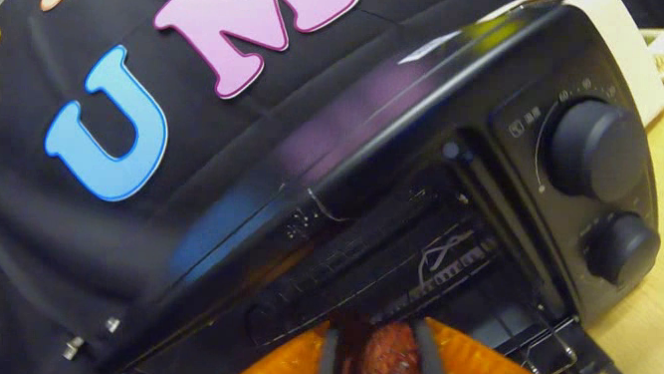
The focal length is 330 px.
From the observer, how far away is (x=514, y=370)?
0.08 m

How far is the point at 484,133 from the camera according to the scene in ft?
0.25

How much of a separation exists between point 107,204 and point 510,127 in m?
0.77

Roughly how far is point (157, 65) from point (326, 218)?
659mm

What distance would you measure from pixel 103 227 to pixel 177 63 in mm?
443

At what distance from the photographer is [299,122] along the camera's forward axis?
60.0 cm

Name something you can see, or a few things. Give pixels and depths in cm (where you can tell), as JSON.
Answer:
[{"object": "black toaster oven", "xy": [361, 147], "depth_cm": 8.0}, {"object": "white appliance", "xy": [619, 33], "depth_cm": 14.6}, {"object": "wire rack", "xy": [421, 268]}]

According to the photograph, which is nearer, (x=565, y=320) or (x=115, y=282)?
(x=565, y=320)

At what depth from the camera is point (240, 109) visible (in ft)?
1.94

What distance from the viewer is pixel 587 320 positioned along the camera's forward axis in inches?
4.55

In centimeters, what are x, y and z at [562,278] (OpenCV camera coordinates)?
(9.0, 4.2, 10.0)

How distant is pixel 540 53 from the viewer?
0.07 metres

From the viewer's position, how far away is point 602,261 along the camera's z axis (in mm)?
89

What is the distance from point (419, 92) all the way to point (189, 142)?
605mm

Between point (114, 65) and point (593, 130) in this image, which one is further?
point (114, 65)

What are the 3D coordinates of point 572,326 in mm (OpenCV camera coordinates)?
(124, 85, 121)

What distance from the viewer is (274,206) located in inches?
3.69

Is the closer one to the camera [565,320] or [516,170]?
[516,170]
